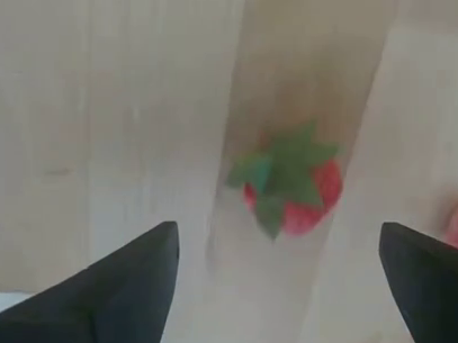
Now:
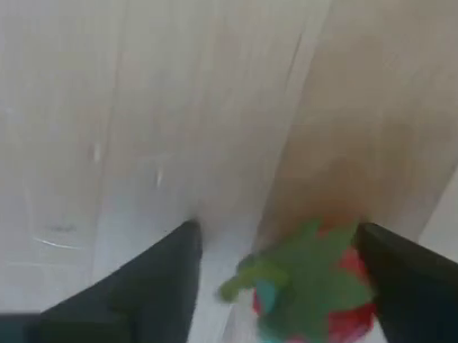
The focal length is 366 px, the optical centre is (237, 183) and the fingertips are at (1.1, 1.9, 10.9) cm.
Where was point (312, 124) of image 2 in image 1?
[254, 58]
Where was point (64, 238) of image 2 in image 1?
[61, 181]
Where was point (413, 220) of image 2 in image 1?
[346, 131]
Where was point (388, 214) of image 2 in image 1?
[326, 125]
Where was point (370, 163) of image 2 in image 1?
[305, 85]
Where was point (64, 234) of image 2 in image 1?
[60, 177]
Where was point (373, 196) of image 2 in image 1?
[311, 110]
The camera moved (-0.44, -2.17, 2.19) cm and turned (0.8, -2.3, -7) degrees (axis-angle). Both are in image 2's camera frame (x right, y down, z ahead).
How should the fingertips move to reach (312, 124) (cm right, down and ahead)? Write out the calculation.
Match in image 1: (254, 58)
Lens distortion: small
Corrected for the turn = (254, 58) rotated by (-0.8, 2.3, 7) degrees = (283, 67)
Shift in y = 67 - 124 = -57 px
Pixels from centre = 67 - 183 = -116 px
Depth = (focal length · move down - pixels from centre · move ahead) / shift = (366 · (-2.17) - (-116) · 2.19) / (-57) = (-794.22 - (-254.04)) / (-57) = -540.18 / (-57) = 9.5 cm
Right of the camera = (x - centre x) · depth / focal length = (312 - 237) · 9.5 / 366 = 1.9 cm
Down from the camera = (y - centre y) · depth / focal length = (124 - 183) · 9.5 / 366 = -1.5 cm
Offset = (right, down, depth) - fingertips = (1.9, -1.5, 9.5) - (1.1, 1.9, 10.9) = (0.8, -3.4, -1.4) cm
Between the fingers? no
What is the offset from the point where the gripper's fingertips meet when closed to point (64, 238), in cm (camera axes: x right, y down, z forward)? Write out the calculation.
Match in image 1: (61, 181)
Lens distortion: small
Corrected for the turn = (61, 181) rotated by (-0.8, 2.3, 7) degrees = (80, 166)
Shift in y = 166 - 238 = -72 px
Pixels from centre = 166 - 183 = -17 px
Depth = (focal length · move down - pixels from centre · move ahead) / shift = (366 · (-2.17) - (-17) · 2.19) / (-72) = (-794.22 - (-37.23)) / (-72) = -756.99 / (-72) = 10.5 cm
Right of the camera = (x - centre x) · depth / focal length = (64 - 237) · 10.5 / 366 = -5.0 cm
Down from the camera = (y - centre y) · depth / focal length = (238 - 183) · 10.5 / 366 = 1.6 cm
Offset = (right, down, depth) - fingertips = (-5.0, 1.6, 10.5) - (1.1, 1.9, 10.9) = (-6.1, -0.3, -0.4) cm
Between the fingers? no
